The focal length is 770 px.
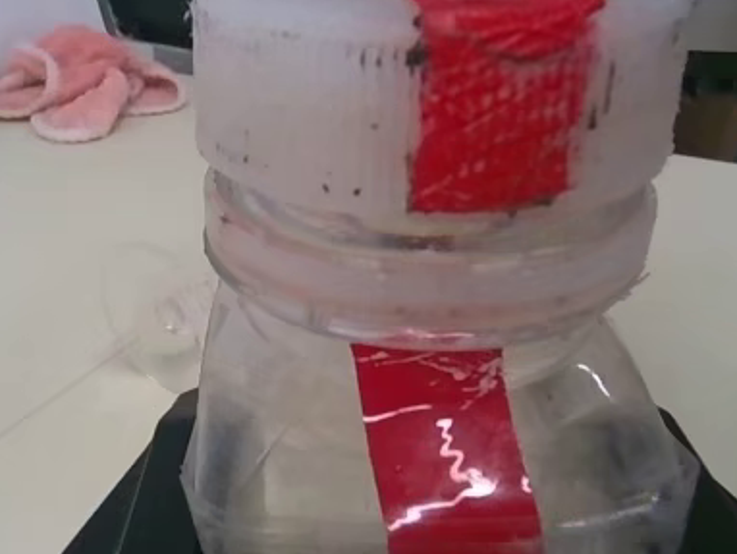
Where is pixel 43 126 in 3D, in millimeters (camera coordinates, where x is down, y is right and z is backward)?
(-121, -261, -611)

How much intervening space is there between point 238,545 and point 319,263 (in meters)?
0.023

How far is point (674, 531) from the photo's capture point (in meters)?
0.061

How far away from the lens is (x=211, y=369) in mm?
68

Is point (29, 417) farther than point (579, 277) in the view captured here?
Yes

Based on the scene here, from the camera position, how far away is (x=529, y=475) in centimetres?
5.8

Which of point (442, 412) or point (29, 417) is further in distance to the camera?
point (29, 417)

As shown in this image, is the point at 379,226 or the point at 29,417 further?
the point at 29,417

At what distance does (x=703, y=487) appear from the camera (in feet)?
0.228

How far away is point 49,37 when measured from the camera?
68.5 cm

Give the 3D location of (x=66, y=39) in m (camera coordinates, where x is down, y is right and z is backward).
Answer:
(-0.213, -0.272, -0.689)

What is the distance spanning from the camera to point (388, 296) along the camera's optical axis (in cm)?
5.8

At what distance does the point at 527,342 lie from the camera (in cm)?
6.1

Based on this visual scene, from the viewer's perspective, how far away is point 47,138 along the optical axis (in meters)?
0.606

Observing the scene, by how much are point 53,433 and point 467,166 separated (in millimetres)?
284

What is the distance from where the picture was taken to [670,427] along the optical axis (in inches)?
2.90

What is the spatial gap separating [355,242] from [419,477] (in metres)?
0.018

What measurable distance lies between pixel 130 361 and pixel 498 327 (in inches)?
12.08

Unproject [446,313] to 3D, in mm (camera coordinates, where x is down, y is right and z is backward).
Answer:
(3, 6, -58)
